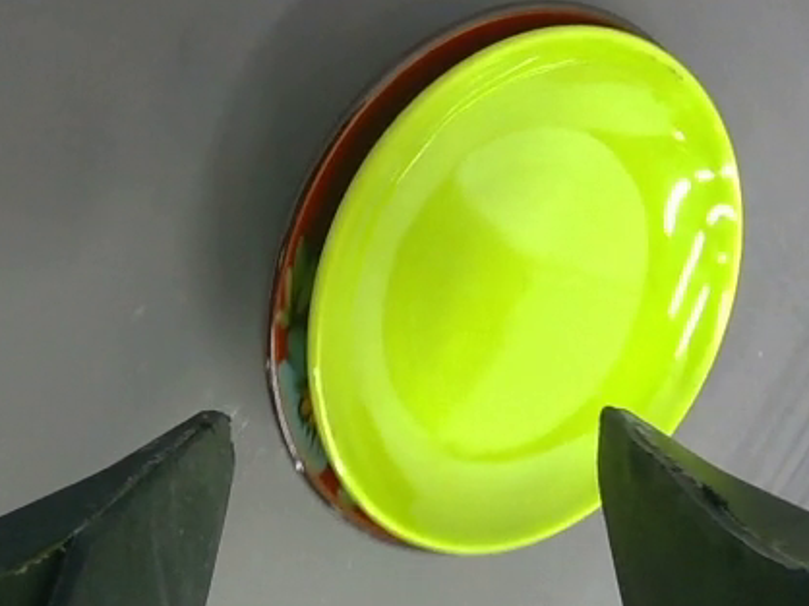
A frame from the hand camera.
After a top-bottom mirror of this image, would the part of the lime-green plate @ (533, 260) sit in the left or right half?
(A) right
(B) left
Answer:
A
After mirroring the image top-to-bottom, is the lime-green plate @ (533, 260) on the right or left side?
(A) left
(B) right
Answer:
B
